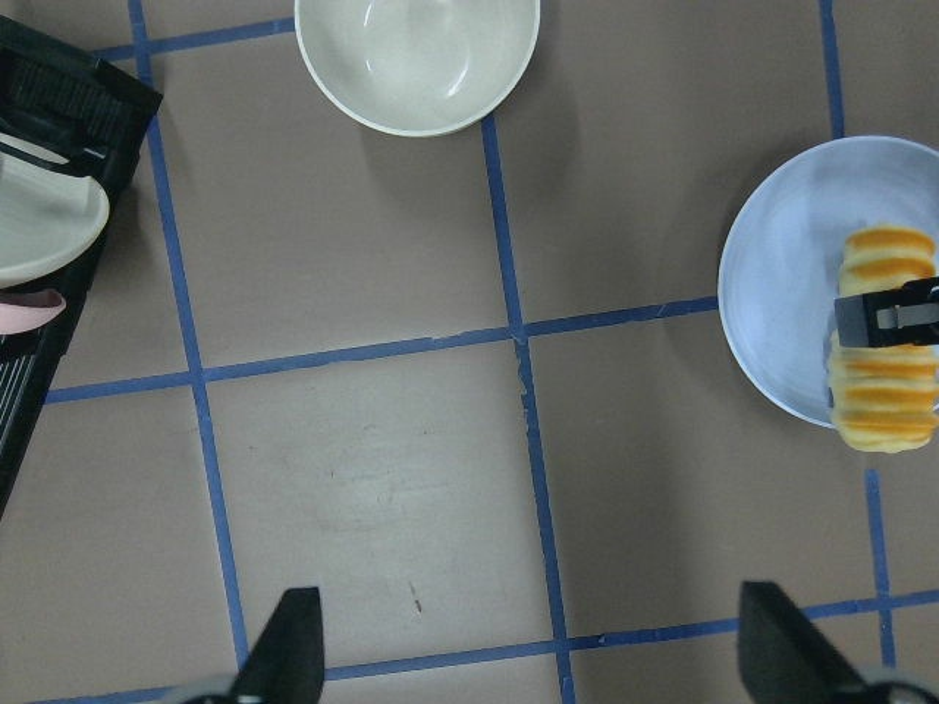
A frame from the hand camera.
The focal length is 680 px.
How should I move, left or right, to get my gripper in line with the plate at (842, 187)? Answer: right
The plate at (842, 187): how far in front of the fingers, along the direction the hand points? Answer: 33.7 centimeters
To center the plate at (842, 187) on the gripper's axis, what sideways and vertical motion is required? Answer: right 24.5 centimeters, then up 13.9 centimeters
